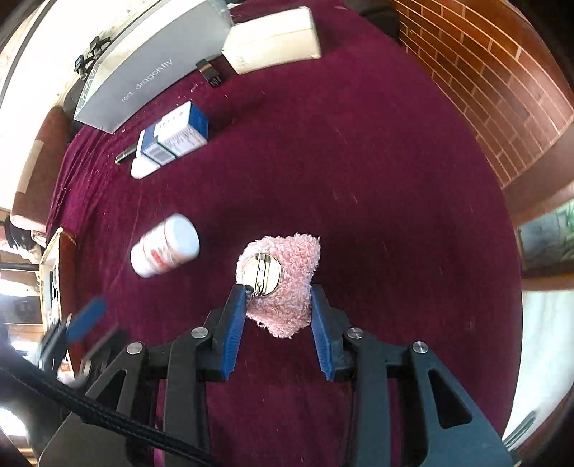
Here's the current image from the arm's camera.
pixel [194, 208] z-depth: 19.4cm
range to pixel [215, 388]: 15.7cm
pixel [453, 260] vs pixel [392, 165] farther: pixel [392, 165]
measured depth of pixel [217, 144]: 19.9cm
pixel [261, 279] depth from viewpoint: 11.7cm
